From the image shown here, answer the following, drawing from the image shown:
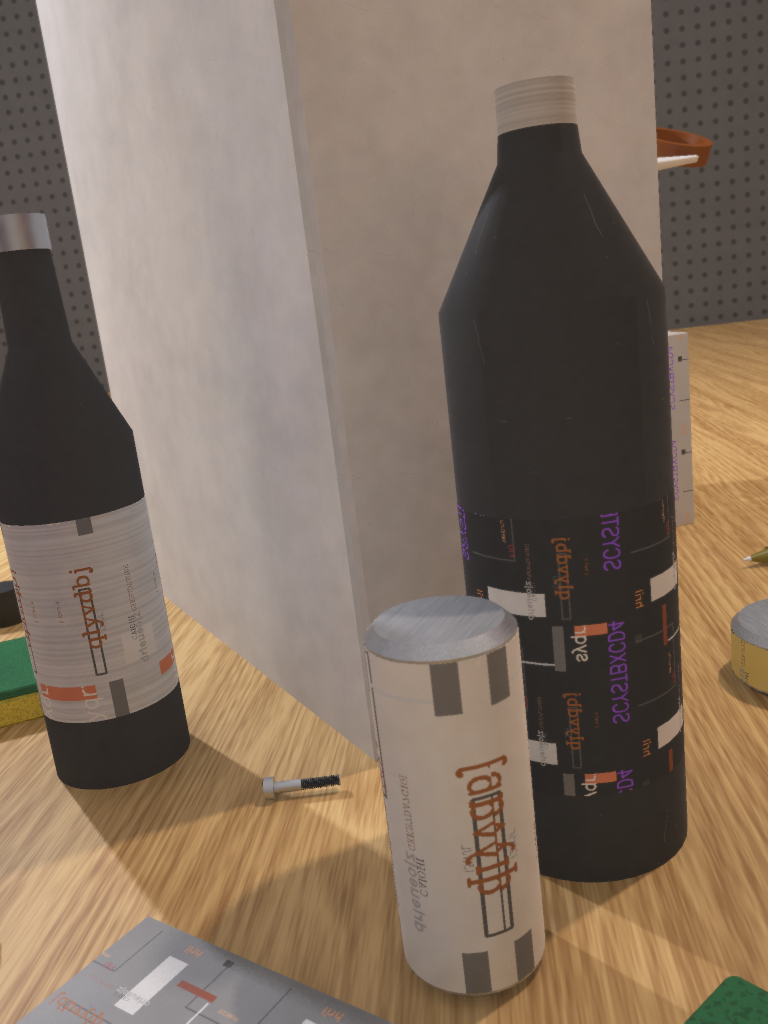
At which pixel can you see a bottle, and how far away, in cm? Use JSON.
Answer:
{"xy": [572, 488], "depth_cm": 32.8}

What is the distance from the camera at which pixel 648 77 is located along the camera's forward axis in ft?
1.63

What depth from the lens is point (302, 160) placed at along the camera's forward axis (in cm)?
41.2

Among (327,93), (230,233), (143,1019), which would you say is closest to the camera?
(143,1019)

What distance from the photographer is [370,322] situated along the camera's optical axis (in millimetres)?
434

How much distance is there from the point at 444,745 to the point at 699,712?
0.26 meters

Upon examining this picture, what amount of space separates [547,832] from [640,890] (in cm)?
4.2

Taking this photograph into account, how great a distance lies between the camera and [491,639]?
0.29 m

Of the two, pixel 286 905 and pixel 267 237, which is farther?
pixel 267 237

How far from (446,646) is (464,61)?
30.4 cm

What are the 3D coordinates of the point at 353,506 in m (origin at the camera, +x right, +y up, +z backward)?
(-0.015, 0.003, -0.446)

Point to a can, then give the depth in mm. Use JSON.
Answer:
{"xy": [457, 791], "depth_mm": 293}

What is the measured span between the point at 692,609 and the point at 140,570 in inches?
15.10

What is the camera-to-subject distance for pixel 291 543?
20.41 inches

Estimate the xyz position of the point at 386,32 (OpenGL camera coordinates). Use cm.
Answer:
(0.1, 22.1, -41.5)

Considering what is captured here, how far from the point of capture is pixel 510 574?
347 millimetres

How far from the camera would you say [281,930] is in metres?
0.36

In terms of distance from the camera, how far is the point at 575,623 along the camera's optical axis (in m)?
0.34
